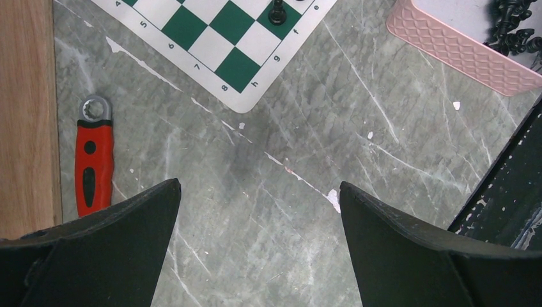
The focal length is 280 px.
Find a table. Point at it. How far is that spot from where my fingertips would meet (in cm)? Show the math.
Where the fingertips would meet: pixel (258, 187), depth ≈ 14.9 cm
Table: pixel (287, 128), depth ≈ 30.4 cm
Forward = object depth − fingertip depth = 30.4 − 14.9 = 15.5 cm
Right of the fingertips ≈ 2.5 cm
Down from the fingertips ≈ -4.7 cm
Total distance = √(forward² + right² + down²) = √(15.5² + 2.5² + (-4.7)²) = 16.4 cm
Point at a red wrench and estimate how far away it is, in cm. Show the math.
Pixel: (94, 157)
Opposite edges: (75, 156), (113, 156)
Size in pixels = 113 − 75 = 38 px
Physical size ≈ 3.7 cm
Depth = focal length × physical size ÷ size in pixels = 280 × 3.7 ÷ 38 = 27.3 cm
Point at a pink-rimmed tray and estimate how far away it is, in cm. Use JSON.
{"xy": [454, 48], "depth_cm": 28.2}
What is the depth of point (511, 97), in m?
0.314
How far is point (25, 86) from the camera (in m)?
0.283
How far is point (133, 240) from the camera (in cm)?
9.9
